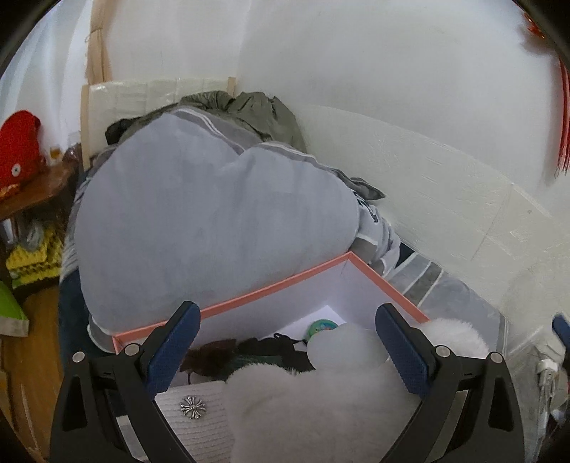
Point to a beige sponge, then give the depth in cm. No beige sponge visible.
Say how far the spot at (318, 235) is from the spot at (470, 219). 53.6cm.
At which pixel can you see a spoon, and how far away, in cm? Can't see any spoon.
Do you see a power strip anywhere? No.
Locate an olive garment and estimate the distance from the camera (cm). (264, 110), 77.1cm
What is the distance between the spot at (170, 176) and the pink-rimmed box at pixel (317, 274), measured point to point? 22.0cm.
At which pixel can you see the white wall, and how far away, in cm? (356, 71), 57.9cm
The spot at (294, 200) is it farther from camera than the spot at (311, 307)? No.
